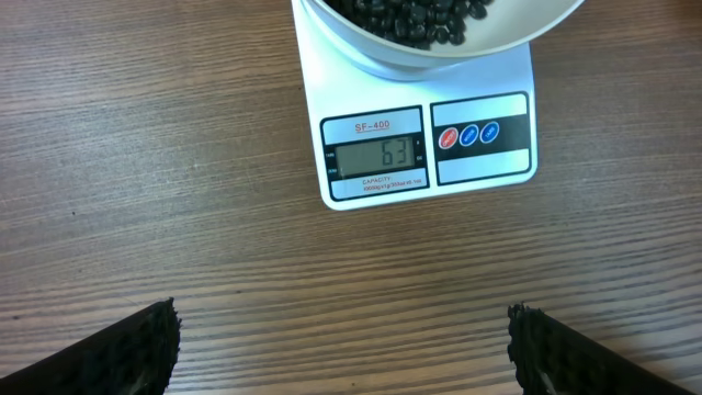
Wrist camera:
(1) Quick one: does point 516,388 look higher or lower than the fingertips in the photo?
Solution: Point 516,388 is lower in the photo.
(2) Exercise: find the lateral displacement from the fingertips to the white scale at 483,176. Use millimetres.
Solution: Something like 91 mm to the right.
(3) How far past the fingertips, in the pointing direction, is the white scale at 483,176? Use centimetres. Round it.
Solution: About 16 cm.
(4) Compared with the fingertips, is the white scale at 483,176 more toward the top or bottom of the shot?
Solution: The white scale at 483,176 is nearer the top of the shot than the fingertips.
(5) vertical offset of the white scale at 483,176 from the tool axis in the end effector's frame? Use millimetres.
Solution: Shift 22 mm down.
